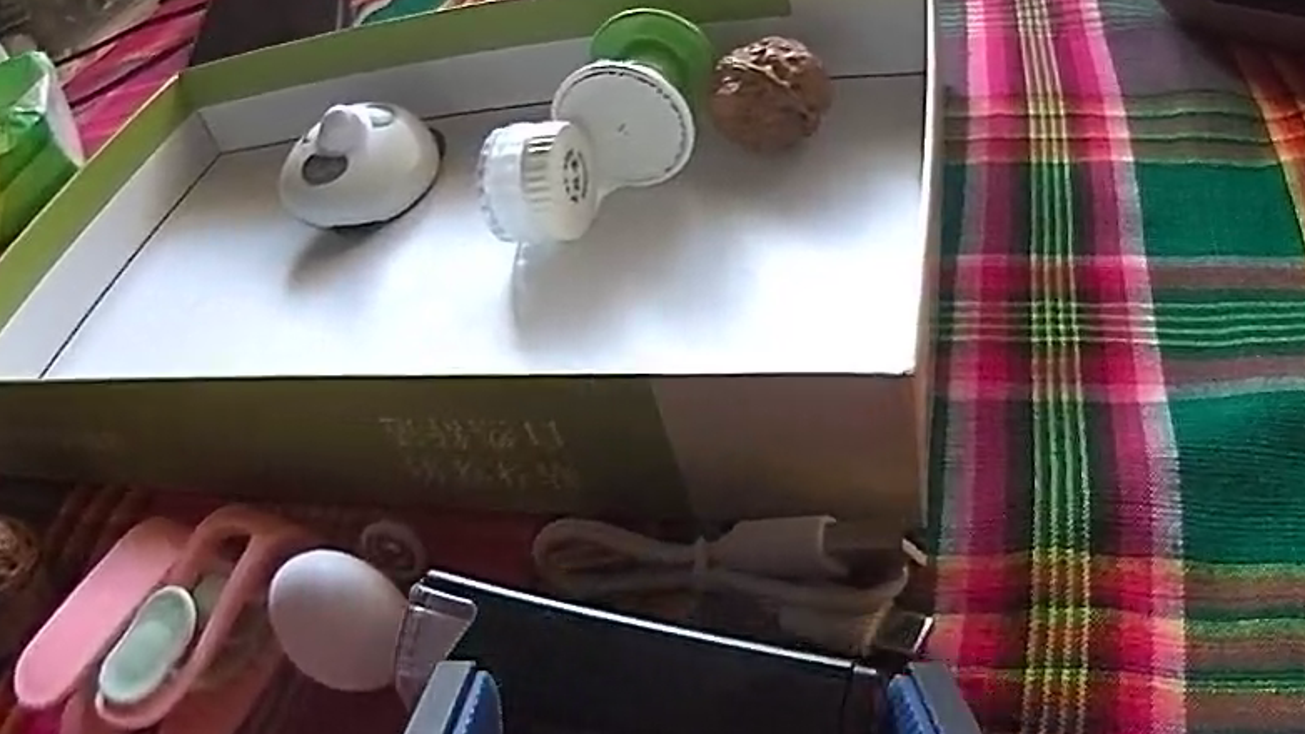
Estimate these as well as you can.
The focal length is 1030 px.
Prompt: Tell me the width of the walnut at column 768, row 97 in the real world. Round it. Answer in a sentence.
Response: The physical width of the walnut at column 768, row 97 comes out to 3 centimeters.

Prompt: The walnut at column 768, row 97 and the white round gadget at column 359, row 165: distance? Round it. Answer in a sentence.
Response: The distance from the walnut at column 768, row 97 to the white round gadget at column 359, row 165 is 11 centimeters.

Prompt: Checking: how far is the green-rimmed cardboard box from my camera right now? Round it. Answer in a sentence.
Response: The depth of the green-rimmed cardboard box is 25 centimeters.

